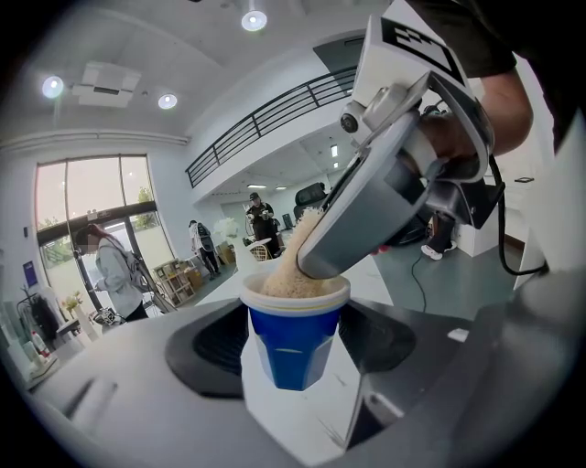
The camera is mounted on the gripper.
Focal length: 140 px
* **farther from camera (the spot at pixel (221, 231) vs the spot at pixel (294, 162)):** the spot at pixel (294, 162)
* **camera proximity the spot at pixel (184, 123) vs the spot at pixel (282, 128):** the spot at pixel (282, 128)
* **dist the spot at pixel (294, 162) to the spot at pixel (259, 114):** 1.88 meters
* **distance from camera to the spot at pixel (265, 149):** 2.84 meters
